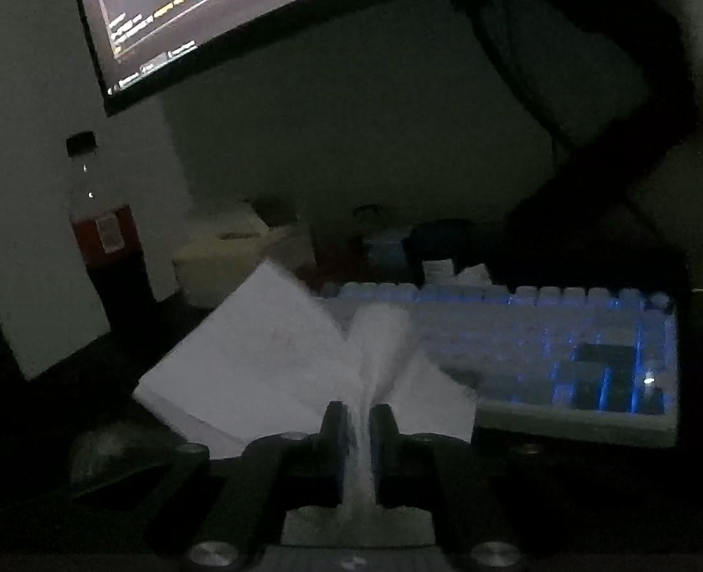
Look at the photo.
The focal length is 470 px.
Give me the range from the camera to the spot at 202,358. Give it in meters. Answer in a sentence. Measured from the camera, the spot at 202,358 is 0.168m away.
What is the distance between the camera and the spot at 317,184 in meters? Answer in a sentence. The estimated depth of the spot at 317,184 from the camera is 0.632m.
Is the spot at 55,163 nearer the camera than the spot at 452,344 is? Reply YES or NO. NO
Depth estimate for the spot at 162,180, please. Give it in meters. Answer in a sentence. The distance between the lens and the spot at 162,180 is 0.782m.
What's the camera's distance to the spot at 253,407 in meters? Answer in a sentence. The picture puts the spot at 253,407 at a depth of 0.157m.
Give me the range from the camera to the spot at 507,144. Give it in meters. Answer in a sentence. Along the camera's viewing axis, the spot at 507,144 is 0.479m out.
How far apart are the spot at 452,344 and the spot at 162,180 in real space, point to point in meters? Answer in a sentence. distance from the spot at 452,344 to the spot at 162,180 is roughly 0.650m
